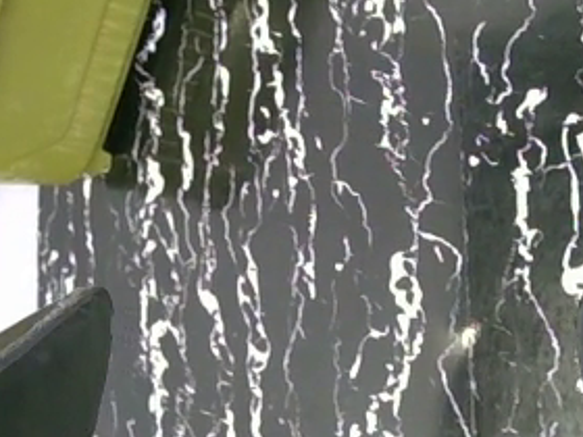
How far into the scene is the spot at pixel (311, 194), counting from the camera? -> The depth is 0.620 metres.
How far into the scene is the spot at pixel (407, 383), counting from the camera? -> The depth is 0.544 metres.
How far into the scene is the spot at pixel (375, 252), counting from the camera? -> The depth is 0.569 metres.
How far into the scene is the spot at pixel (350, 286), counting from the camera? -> The depth is 0.586 metres.
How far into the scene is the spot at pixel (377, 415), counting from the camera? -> The depth is 0.562 metres.
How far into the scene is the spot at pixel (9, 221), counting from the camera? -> The depth is 0.973 metres.
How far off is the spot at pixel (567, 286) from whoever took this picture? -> Roughly 0.459 metres from the viewpoint.
